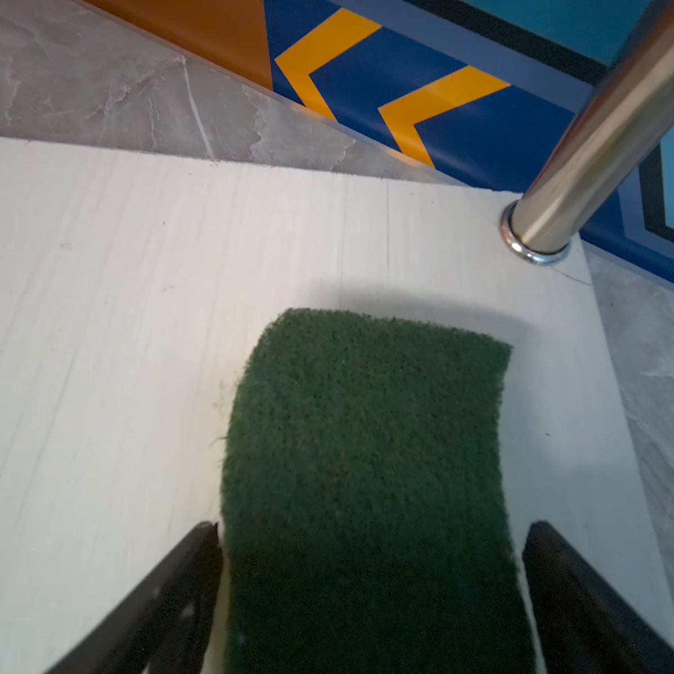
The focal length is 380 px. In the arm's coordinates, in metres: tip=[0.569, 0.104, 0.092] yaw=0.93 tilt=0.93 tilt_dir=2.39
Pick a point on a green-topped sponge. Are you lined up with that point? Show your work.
Green-topped sponge: pixel (365, 420)
Going straight down, the gripper lands at: (383, 546)
Offset right in the picture ≈ -0.007 m
Offset up in the picture ≈ 0.026 m
Picture right, in the arm's axes = (cos(yaw), sin(yaw)) = (cos(0.93), sin(0.93)) = (0.598, 0.802)
Picture up, in the arm's axes = (-sin(yaw), cos(yaw)) = (-0.802, 0.598)
Move = offset right * picture right + offset up * picture up = -0.007 * (0.598, 0.802) + 0.026 * (-0.802, 0.598) = (-0.025, 0.010) m
Target = tip + move = (0.569, 0.104) + (-0.025, 0.010) = (0.544, 0.114) m
Length of the move = sqrt((-0.025)^2 + 0.010^2) = 0.027 m
Lined up (within 0.02 m)? 0.027 >= 0.02, so no
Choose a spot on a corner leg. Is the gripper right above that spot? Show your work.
Corner leg: pixel (587, 133)
Going straight down, the gripper lands at: (383, 546)
Offset right in the picture ≈ 0.058 m
Offset up in the picture ≈ 0.108 m
Picture right, in the arm's axes = (cos(yaw), sin(yaw)) = (cos(0.93), sin(0.93)) = (0.598, 0.802)
Picture up, in the arm's axes = (-sin(yaw), cos(yaw)) = (-0.802, 0.598)
Move = offset right * picture right + offset up * picture up = 0.058 * (0.598, 0.802) + 0.108 * (-0.802, 0.598) = (-0.052, 0.111) m
Target = tip + move = (0.569, 0.104) + (-0.052, 0.111) = (0.517, 0.215) m
Length of the move = sqrt((-0.052)^2 + 0.111^2) = 0.123 m
Lined up (within 0.02 m)? 0.123 >= 0.02, so no
